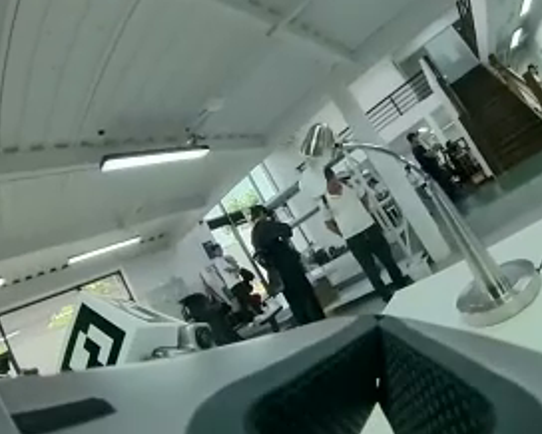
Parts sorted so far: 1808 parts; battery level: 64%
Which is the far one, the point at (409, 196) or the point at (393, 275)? the point at (409, 196)
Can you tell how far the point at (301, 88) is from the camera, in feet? 12.7 feet
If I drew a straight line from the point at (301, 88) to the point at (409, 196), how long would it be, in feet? 6.7 feet
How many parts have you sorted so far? 1808 parts
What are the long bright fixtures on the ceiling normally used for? They are used to light up the room.
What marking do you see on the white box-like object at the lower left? A black square with a white angular symbol
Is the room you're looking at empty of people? No, several people are standing in it.
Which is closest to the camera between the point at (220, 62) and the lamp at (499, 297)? the lamp at (499, 297)
